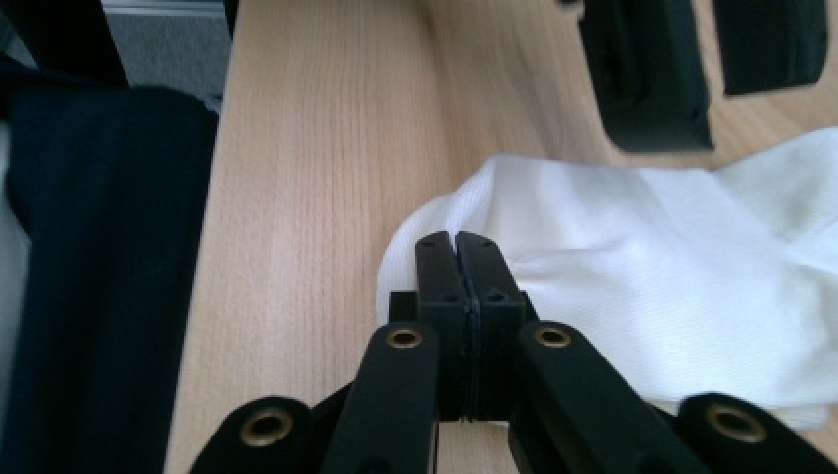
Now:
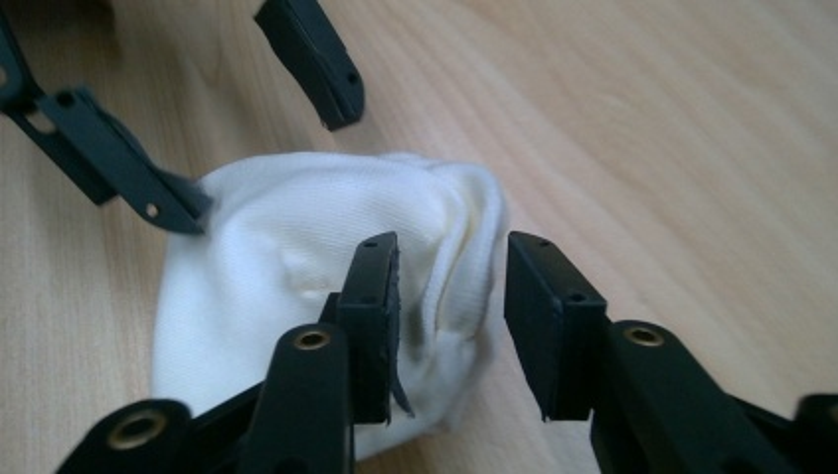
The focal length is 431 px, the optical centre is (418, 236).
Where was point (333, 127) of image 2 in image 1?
moved
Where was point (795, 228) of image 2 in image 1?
out of view
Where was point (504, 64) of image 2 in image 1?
out of view
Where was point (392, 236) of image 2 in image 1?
moved
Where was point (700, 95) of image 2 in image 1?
out of view
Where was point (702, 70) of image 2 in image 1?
out of view
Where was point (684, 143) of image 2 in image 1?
out of view
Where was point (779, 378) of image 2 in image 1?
out of view
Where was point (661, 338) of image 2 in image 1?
on the gripper
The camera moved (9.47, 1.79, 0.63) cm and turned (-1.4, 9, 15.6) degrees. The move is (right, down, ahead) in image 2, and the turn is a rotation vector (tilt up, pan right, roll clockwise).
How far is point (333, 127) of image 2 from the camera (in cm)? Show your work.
Match in image 1: it moved, so can't triangulate
Estimated depth: about 13.2 cm
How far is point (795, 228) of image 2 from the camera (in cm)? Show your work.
Match in image 1: out of view, so can't triangulate
Estimated depth: about 16.3 cm
